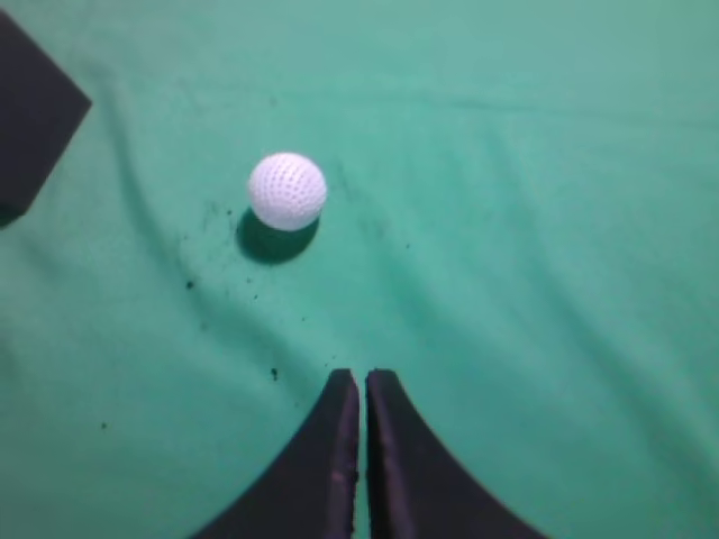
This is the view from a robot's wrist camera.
Length of the straight line joining the ball at (x=288, y=191) and the cube at (x=34, y=106) (cm)? Round it.
Best guess: 16 centimetres.

Find the real distance, not the image one, between the spot at (x=495, y=100) and the spot at (x=32, y=340). (in cm) Round it.
I get 28 centimetres.

i need the depth for the ball at (x=288, y=191)
(in cm) Round it.
27 centimetres.

How far is the spot at (x=461, y=76) away from the spot at (x=691, y=151) (cm)? Round it.
roughly 13 centimetres

